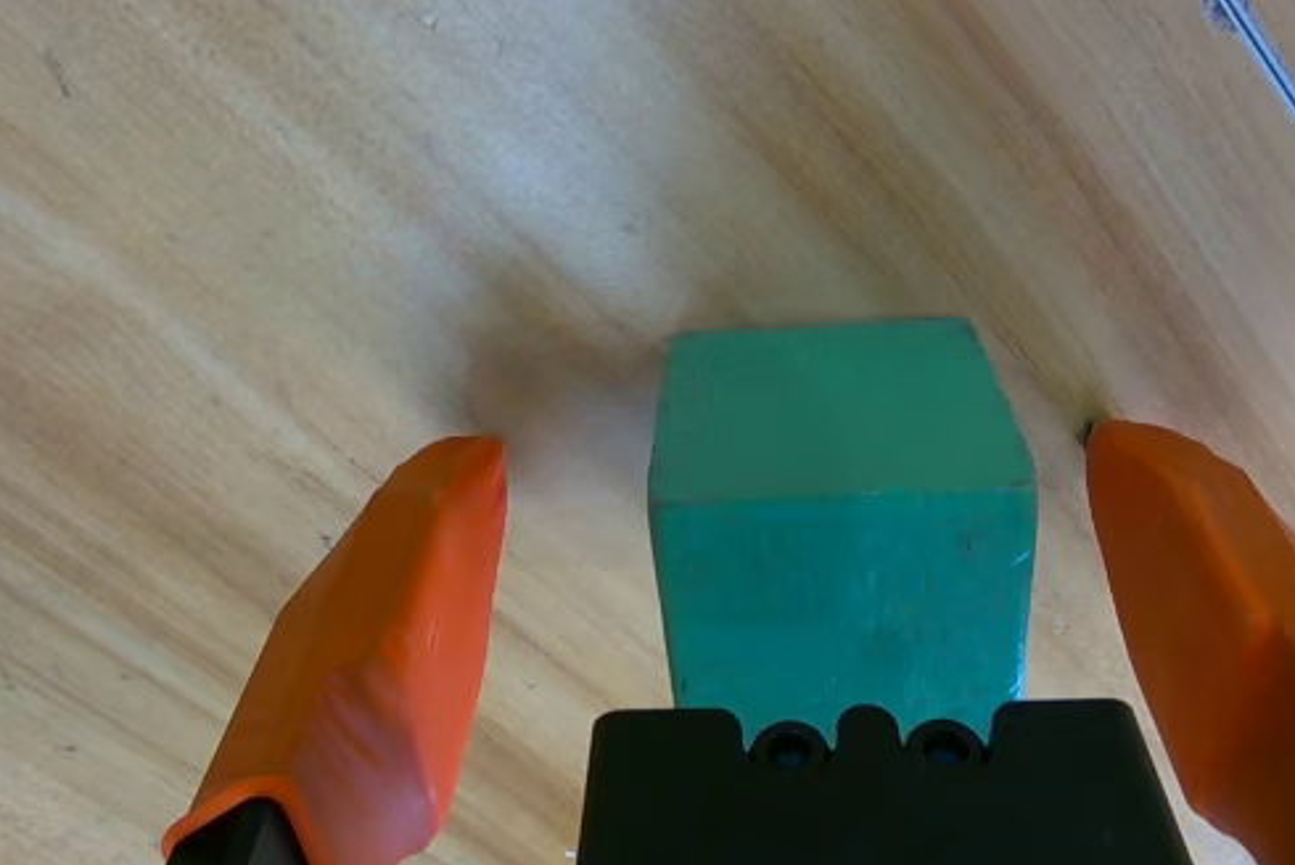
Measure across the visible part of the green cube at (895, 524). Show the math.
True size ≈ 3.8 cm
Edge pixels: (654, 536), (1037, 518)
Size in the image = sqrt((1037 - 654)^2 + (536 - 518)^2) = 383 px
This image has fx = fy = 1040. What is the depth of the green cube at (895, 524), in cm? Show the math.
Distance from the camera = focal length * true size / size in the image = 1040 * 3.8 / 383 = 10.3 cm
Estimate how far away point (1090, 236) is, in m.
0.133
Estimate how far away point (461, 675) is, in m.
0.115
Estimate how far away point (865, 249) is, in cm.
13.4
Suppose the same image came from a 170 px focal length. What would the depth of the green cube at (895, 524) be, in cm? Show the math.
Distance from the camera = focal length * true size / size in the image = 170 * 3.8 / 383 = 1.7 cm
